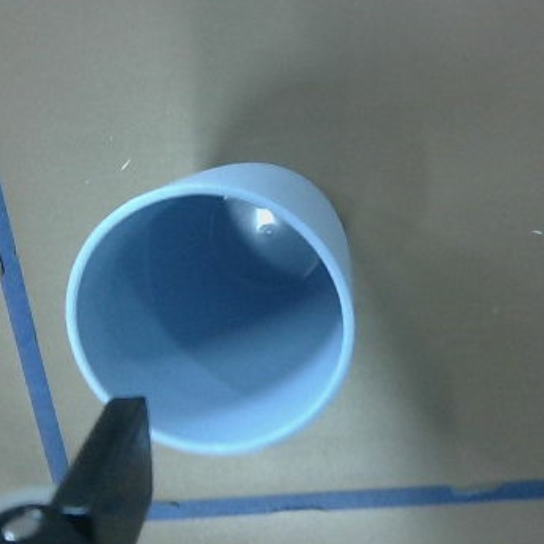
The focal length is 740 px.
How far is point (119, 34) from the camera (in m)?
0.284
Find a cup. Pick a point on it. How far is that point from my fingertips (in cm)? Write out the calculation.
Where the fingertips would meet: pixel (369, 412), depth ≈ 15.9 cm
Cup: pixel (211, 298), depth ≈ 28.4 cm
Forward = object depth − fingertip depth = 28.4 − 15.9 = 12.5 cm
Right of the fingertips ≈ -5.2 cm
Down from the fingertips ≈ -1.4 cm
Total distance = √(forward² + right² + down²) = √(12.5² + (-5.2)² + (-1.4)²) = 13.6 cm
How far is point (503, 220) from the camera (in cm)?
28.9
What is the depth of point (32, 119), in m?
0.296
